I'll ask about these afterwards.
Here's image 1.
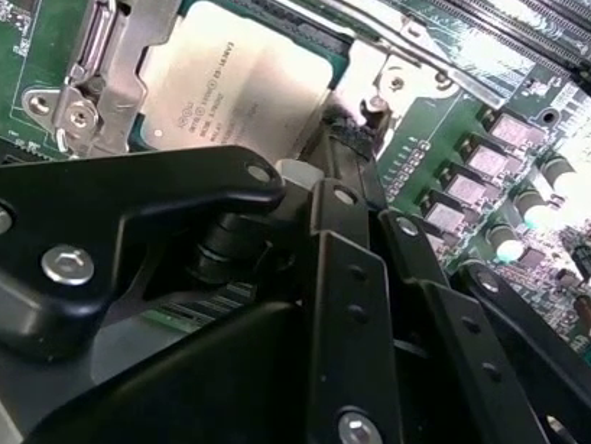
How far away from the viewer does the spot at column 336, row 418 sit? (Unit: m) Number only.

0.066

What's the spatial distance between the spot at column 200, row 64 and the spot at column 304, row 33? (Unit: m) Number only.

0.027

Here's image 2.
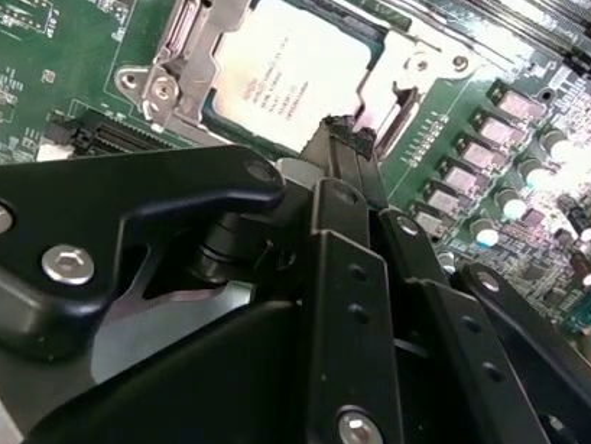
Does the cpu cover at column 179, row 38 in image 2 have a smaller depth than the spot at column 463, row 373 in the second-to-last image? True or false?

False

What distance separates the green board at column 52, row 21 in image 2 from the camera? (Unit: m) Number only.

0.181

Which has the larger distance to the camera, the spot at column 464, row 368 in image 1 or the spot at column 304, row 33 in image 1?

spot at column 304, row 33 in image 1

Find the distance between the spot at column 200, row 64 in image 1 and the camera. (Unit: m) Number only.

0.140

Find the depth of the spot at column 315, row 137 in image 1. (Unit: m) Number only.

0.149

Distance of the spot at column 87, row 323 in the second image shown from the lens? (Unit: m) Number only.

0.071

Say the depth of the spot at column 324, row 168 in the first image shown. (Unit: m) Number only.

0.133

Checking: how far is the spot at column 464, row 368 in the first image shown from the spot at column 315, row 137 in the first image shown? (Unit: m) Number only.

0.081

